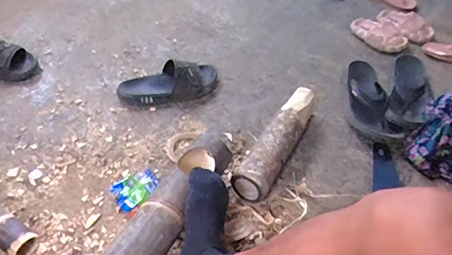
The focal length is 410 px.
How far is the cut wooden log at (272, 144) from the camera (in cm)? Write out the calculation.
Edges: (307, 87), (243, 198)
Physical size: about 28.8 cm
Apparent size = sqrt((307 - 243)^2 + (198 - 87)^2) = 128 px
Distance from the camera = focal length * physical size / apparent size = 410 * 28.8 / 128 = 92.2 cm
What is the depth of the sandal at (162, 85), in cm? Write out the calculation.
Edges: (117, 88), (217, 75)
Physical size: about 25.8 cm
Apparent size = sqrt((217 - 117)^2 + (88 - 75)^2) = 101 px
Distance from the camera = focal length * physical size / apparent size = 410 * 25.8 / 101 = 104.7 cm
